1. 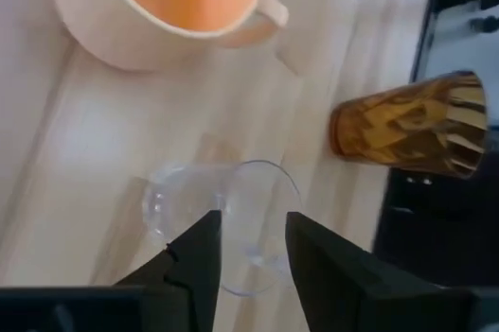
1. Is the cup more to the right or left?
right
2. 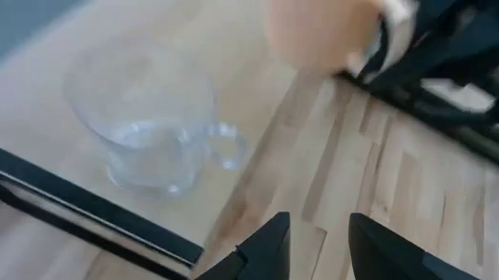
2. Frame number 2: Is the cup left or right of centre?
left
